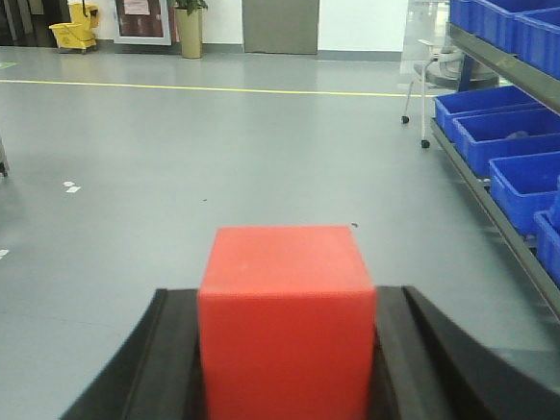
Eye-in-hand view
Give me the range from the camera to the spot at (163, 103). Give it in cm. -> Close to 371.3 cm.
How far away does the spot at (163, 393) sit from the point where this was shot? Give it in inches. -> I'd say 3.3 in.
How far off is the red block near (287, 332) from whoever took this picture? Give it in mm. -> Depth: 91 mm.
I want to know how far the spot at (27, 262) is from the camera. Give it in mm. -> The spot at (27, 262) sits about 1870 mm away.
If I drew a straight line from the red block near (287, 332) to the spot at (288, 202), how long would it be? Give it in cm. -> ~220.3 cm
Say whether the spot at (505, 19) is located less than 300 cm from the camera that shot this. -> Yes
